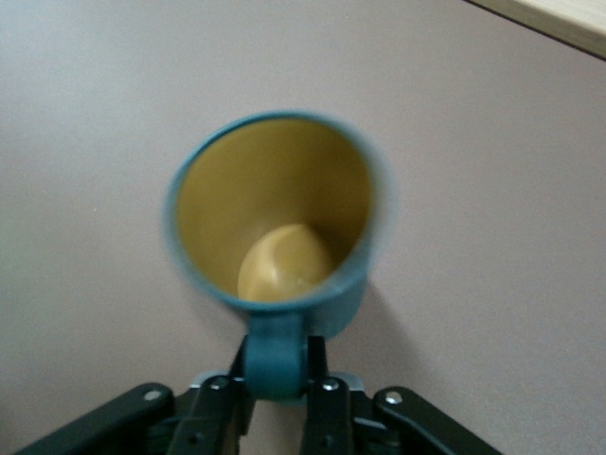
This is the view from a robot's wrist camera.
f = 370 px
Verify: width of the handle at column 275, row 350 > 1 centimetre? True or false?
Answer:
true
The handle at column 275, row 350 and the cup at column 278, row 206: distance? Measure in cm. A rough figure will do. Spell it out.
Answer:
nine centimetres
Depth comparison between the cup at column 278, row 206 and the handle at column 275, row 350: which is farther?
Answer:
the cup
